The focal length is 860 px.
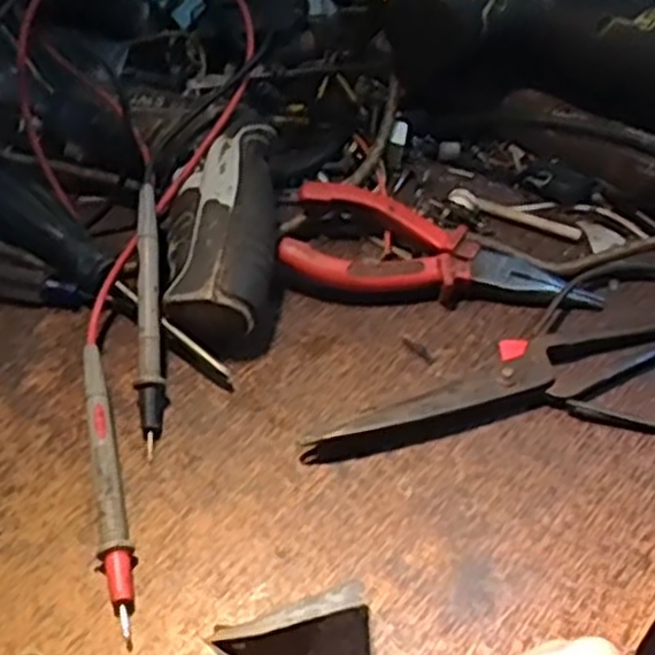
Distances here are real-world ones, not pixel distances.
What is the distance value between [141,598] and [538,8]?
0.341 m

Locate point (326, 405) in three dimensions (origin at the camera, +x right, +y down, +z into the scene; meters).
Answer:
(0.000, 0.033, 0.366)

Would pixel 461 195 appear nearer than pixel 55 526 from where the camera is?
No

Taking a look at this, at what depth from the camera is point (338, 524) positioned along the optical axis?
0.332m

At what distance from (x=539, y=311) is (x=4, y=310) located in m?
0.246

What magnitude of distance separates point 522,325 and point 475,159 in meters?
0.123

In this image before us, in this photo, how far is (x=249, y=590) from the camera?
31.4 centimetres

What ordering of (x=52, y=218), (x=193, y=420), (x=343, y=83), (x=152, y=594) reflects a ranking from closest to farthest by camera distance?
(x=152, y=594) → (x=193, y=420) → (x=52, y=218) → (x=343, y=83)

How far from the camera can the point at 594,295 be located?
0.401m

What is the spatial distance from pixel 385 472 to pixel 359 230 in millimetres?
137

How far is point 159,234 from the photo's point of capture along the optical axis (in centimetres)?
39.7

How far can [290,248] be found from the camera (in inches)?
15.58

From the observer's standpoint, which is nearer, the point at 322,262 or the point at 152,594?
the point at 152,594

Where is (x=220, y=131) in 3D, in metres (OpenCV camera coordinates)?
(-0.050, -0.092, 0.406)

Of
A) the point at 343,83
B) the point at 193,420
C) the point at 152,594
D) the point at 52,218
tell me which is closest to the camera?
the point at 152,594

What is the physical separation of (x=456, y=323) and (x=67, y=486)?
0.182 meters

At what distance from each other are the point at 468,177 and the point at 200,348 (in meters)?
0.184

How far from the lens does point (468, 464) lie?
349 millimetres

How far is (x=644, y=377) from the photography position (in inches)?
14.88

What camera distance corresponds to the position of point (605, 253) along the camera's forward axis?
412mm

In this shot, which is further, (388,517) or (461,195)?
(461,195)

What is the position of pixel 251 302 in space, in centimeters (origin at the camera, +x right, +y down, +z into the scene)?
(-3.2, -1.0, 36.3)

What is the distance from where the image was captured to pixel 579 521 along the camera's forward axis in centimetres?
33.4
